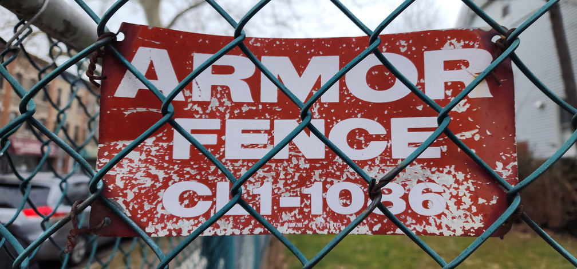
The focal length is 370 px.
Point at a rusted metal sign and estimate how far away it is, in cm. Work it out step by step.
Pixel: (305, 162)
Opposite edges: (100, 133), (513, 133)
Apparent size = 513 - 100 = 413 px
Real size: about 22.3 cm
Depth = focal length * real size / apparent size = 370 * 22.3 / 413 = 20.0 cm
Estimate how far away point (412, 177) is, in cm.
20.0
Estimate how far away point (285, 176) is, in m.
0.20
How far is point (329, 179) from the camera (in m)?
0.20
